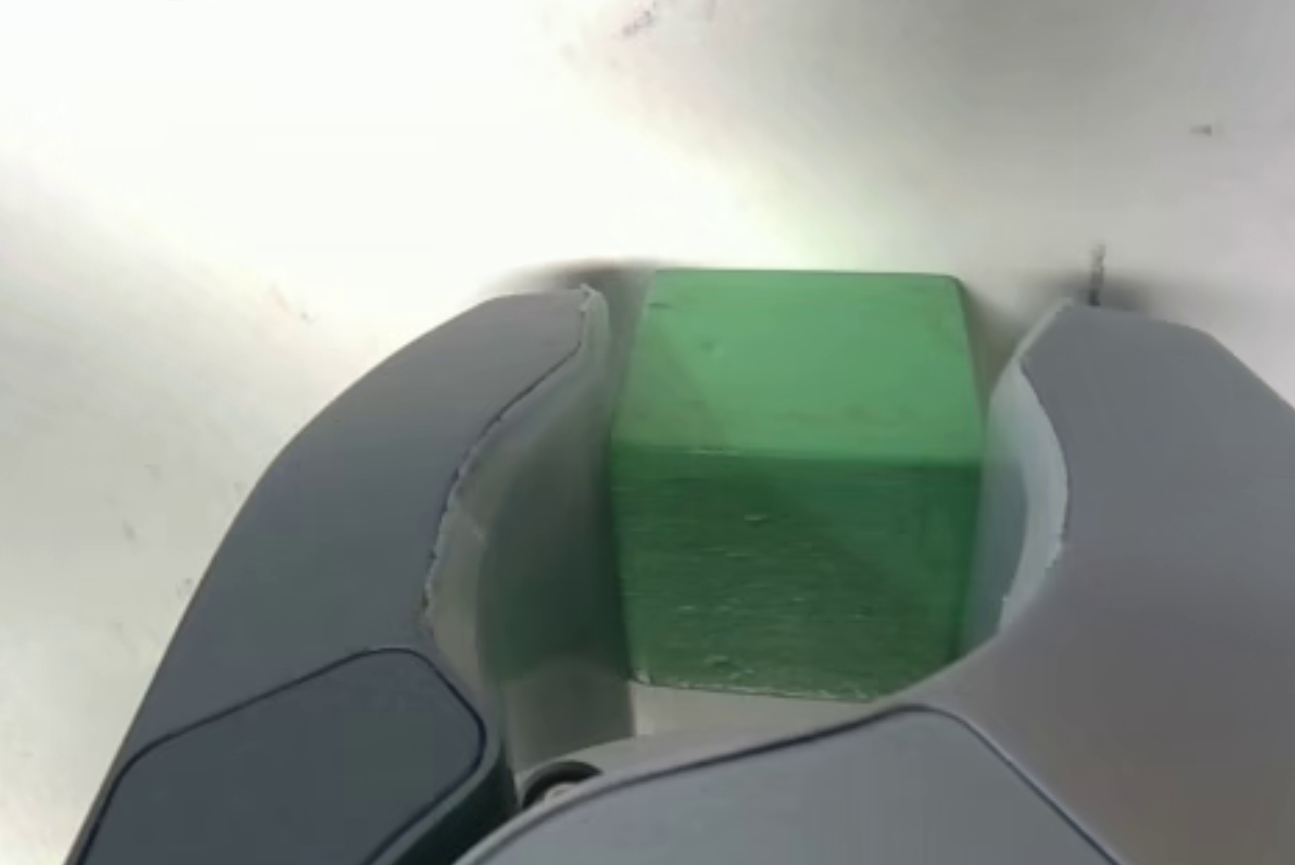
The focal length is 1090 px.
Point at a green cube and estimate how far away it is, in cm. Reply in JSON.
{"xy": [796, 485], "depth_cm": 11.3}
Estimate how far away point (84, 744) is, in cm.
23.8
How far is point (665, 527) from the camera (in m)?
0.118
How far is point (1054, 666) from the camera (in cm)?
6.4
